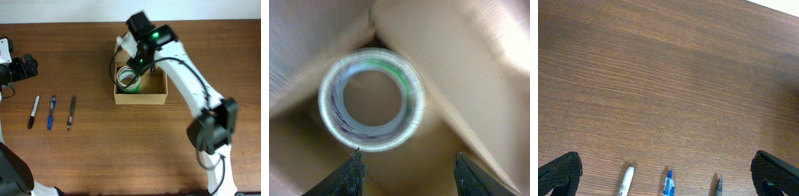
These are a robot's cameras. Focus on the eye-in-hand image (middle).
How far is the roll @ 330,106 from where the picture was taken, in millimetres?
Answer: 181 mm
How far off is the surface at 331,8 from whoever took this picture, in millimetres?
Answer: 230 mm
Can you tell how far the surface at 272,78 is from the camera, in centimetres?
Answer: 24 cm
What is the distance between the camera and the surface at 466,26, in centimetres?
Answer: 24 cm
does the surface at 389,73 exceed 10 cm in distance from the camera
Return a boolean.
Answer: true
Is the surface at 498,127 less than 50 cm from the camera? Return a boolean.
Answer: true
